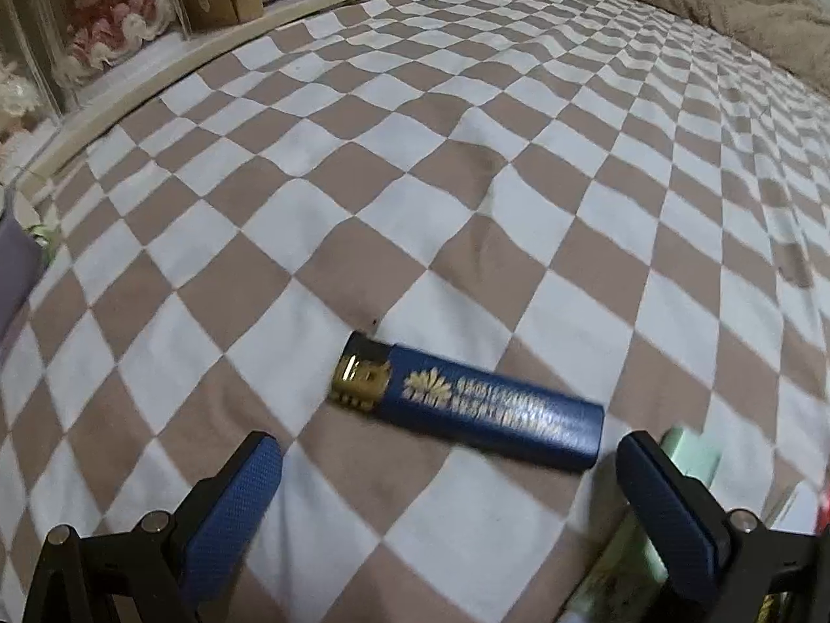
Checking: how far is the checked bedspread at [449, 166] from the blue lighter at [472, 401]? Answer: 11.7 cm
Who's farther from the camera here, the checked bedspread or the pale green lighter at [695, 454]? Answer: the checked bedspread
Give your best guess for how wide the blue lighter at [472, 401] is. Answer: 2.2 cm
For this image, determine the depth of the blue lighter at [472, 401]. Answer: 11.0 cm
